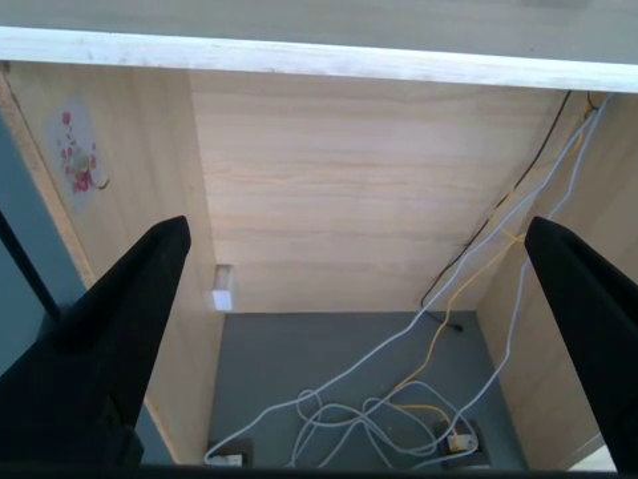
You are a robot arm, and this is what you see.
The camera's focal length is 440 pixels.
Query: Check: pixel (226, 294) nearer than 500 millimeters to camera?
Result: no
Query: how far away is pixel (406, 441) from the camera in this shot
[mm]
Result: 1049
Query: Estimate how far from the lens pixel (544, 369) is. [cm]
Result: 97.6
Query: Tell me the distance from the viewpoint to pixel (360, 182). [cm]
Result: 94.9
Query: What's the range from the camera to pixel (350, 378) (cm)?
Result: 113.7
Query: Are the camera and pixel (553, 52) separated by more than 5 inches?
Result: yes
